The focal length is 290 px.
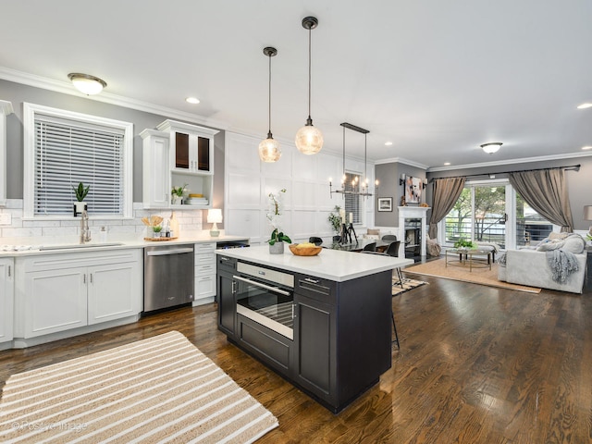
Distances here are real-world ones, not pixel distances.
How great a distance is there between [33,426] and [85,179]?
113 inches

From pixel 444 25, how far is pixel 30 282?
430 cm

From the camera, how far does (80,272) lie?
301 cm

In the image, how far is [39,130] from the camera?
337 cm

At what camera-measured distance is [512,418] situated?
1853 millimetres

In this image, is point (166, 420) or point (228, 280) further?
point (228, 280)

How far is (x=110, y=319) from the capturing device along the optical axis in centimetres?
322

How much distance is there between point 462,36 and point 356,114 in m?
2.03

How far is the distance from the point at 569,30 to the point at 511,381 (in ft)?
9.33

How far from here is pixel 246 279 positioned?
101 inches

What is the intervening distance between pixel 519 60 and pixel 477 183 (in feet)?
22.2

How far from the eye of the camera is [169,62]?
115 inches

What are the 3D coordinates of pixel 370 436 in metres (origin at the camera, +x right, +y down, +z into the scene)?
(0.44, 1.26, 1.71)

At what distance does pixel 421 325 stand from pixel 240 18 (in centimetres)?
358

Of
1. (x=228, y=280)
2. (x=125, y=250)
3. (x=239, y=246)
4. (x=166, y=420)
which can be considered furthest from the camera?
(x=239, y=246)

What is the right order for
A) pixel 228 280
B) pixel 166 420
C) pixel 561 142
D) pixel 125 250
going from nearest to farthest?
1. pixel 166 420
2. pixel 228 280
3. pixel 125 250
4. pixel 561 142

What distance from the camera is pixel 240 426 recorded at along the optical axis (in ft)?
5.72

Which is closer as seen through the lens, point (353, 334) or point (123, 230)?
point (353, 334)

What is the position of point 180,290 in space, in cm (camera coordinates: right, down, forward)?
(-152, 91, 381)

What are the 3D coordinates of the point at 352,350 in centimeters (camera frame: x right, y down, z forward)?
(38, 85, 192)

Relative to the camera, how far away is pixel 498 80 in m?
3.22

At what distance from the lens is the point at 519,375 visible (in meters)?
2.36

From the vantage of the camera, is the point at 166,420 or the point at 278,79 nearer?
the point at 166,420
